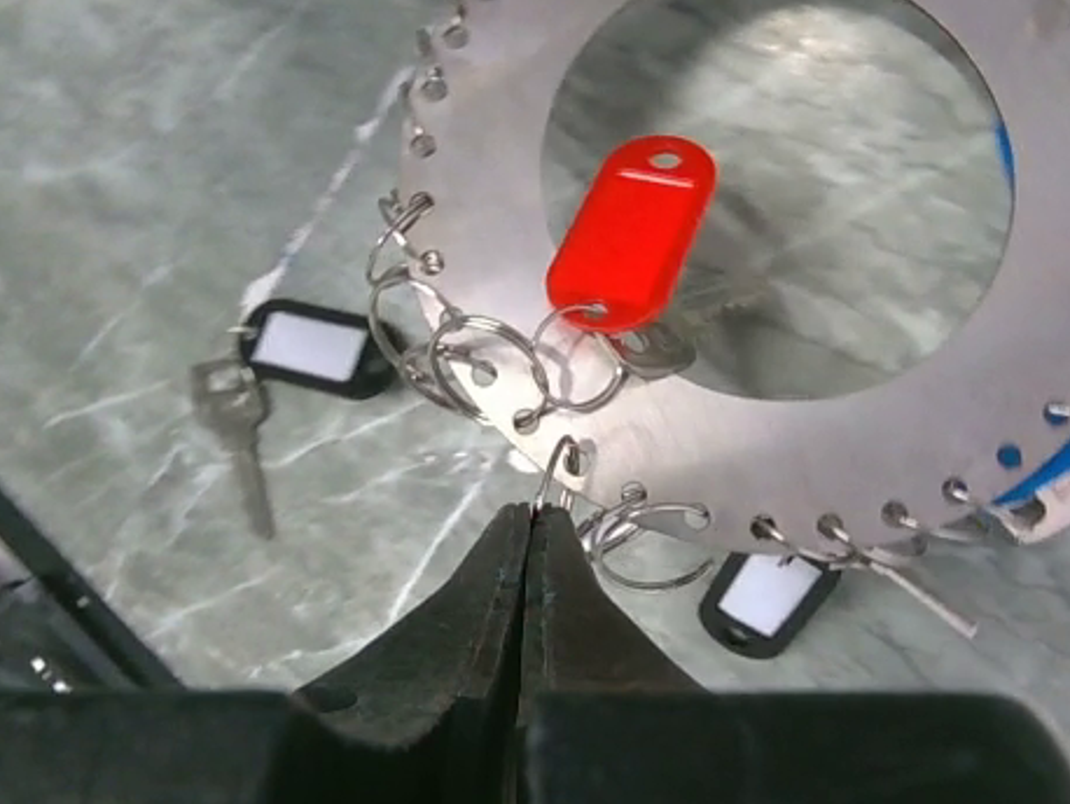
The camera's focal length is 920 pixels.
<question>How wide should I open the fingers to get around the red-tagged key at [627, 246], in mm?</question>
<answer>Something like 21 mm.</answer>
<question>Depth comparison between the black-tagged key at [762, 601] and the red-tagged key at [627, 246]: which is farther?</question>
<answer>The black-tagged key is the more distant one.</answer>
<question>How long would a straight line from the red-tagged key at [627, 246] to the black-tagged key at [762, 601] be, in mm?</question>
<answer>The distance is about 81 mm.</answer>
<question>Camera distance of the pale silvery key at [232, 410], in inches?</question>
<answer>Close to 10.2 in.</answer>
